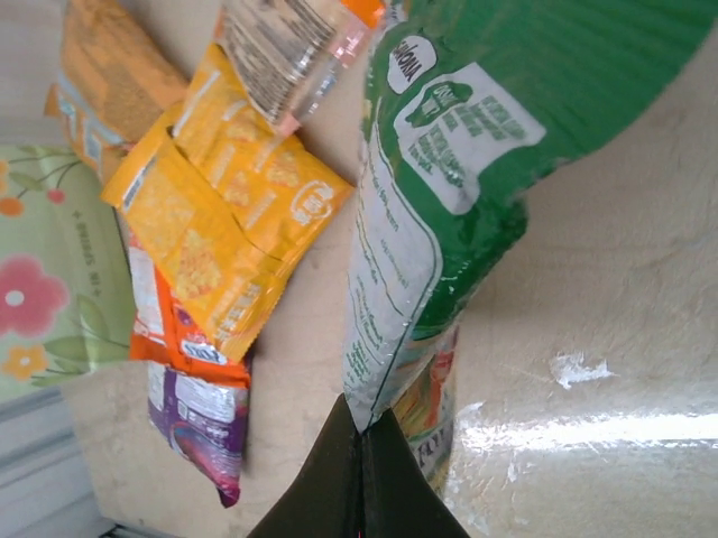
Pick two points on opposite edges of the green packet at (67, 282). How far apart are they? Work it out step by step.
Real span ≈ 20.4 cm
Edge pixels: (67, 148), (67, 379)
Apparent span = 379 − 148 = 231 px
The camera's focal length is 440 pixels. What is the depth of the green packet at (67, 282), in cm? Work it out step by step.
Depth = focal length × real span / apparent span = 440 × 20.4 / 231 = 38.9 cm
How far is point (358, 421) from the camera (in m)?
0.08
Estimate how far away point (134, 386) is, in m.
0.48
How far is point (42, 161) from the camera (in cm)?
37.7
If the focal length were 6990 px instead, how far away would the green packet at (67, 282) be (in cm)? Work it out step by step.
Depth = focal length × real span / apparent span = 6990 × 20.4 / 231 = 617.3 cm
